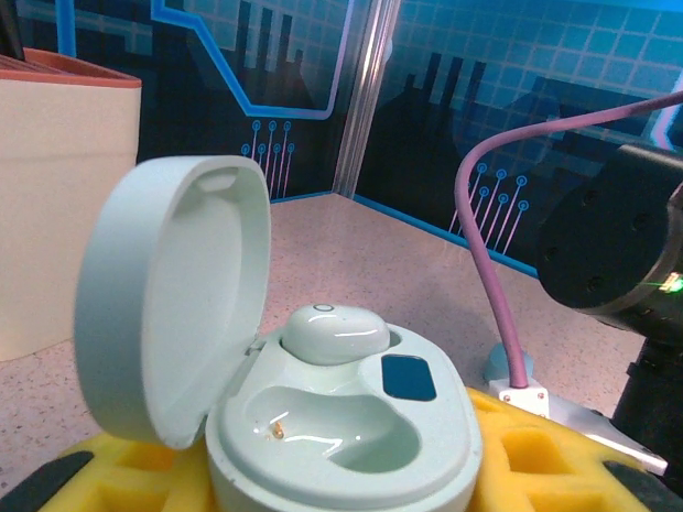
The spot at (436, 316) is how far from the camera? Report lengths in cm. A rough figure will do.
51 cm.
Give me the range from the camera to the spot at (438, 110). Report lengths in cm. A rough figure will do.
80 cm.
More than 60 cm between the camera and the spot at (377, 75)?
Yes.
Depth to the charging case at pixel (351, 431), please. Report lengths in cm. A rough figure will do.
6 cm.
